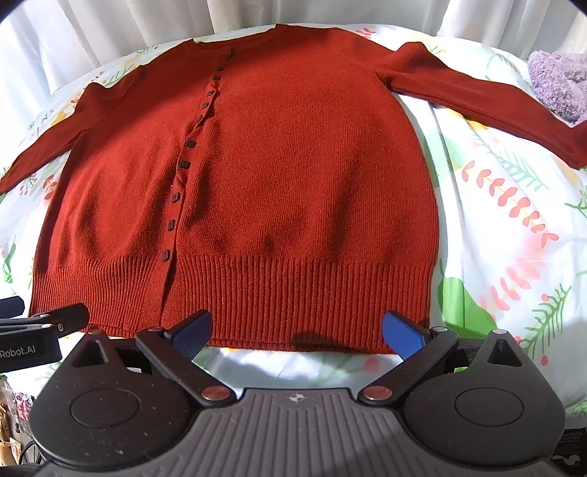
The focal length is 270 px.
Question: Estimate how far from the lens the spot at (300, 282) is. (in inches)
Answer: Roughly 7.6in.

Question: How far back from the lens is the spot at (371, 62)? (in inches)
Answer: Roughly 10.8in.

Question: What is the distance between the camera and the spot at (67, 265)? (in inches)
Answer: Roughly 8.5in.

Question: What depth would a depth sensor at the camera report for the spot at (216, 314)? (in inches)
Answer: Roughly 7.5in.

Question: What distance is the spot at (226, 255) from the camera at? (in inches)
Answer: Roughly 7.9in.

